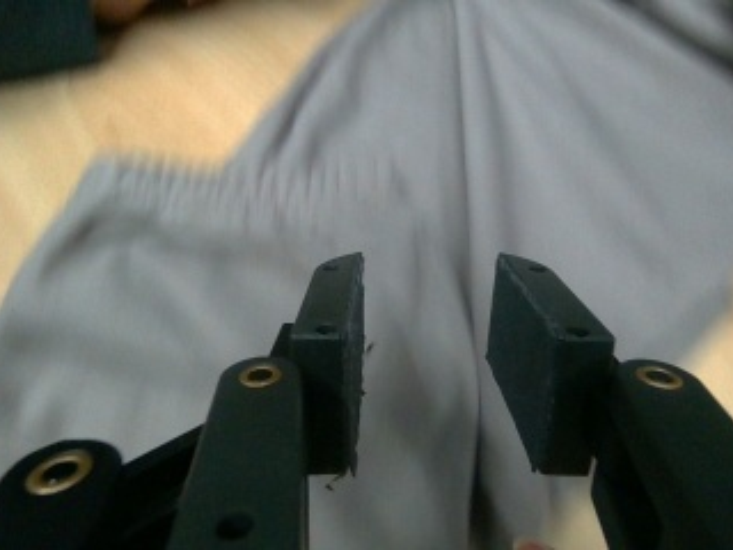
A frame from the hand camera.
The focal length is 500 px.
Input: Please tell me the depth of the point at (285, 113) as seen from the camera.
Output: 20.8 centimeters.
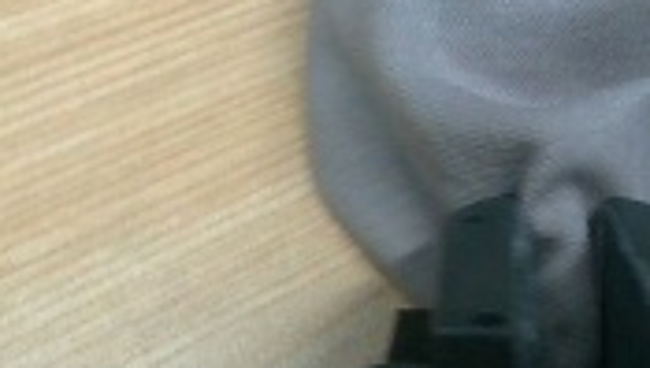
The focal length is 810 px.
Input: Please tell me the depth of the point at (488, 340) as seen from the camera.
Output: 7.5 centimeters.
